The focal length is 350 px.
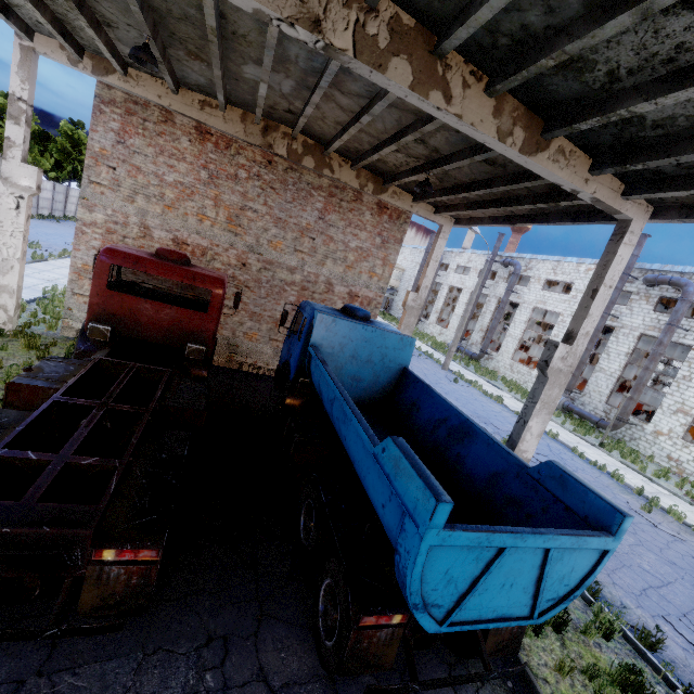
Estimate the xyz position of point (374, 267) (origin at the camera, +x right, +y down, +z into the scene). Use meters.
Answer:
(1.10, -3.16, 13.77)

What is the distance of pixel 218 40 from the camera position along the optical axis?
6457 mm

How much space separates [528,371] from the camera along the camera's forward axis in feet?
97.8

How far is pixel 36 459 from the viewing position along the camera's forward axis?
4.18 meters

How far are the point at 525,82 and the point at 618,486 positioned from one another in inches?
630

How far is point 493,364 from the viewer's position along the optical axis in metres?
33.5

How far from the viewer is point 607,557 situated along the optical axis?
13.7 feet

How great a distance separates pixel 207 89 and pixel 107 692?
40.5 ft

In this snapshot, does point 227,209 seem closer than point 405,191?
Yes

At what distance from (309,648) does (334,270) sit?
439 inches

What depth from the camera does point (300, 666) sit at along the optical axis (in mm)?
4477

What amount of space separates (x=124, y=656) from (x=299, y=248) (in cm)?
1134

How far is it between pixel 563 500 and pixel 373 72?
645 cm

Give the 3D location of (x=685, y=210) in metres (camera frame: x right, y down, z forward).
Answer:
(6.33, -2.54, 6.48)

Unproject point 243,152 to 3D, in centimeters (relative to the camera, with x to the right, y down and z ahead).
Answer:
(-338, -635, 1132)

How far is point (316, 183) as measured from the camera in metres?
12.2

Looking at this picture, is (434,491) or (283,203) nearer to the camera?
(434,491)

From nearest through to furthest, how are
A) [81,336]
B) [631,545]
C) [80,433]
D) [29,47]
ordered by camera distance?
[80,433], [81,336], [29,47], [631,545]

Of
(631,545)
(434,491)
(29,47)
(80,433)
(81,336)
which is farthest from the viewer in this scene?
(631,545)

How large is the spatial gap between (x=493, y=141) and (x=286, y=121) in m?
7.33

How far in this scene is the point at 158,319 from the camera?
8.53 meters

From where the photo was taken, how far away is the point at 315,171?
38.2 feet

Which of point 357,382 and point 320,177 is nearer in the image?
point 357,382
